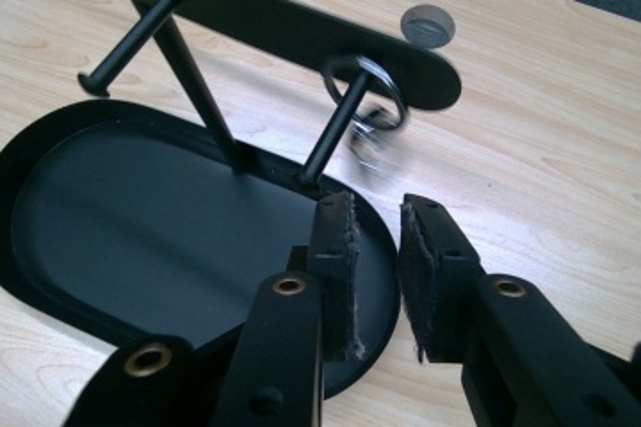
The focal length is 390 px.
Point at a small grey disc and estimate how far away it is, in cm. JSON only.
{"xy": [428, 24], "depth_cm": 34.7}
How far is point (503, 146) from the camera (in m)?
0.314
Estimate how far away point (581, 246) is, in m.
0.292
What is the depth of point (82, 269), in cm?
27.6
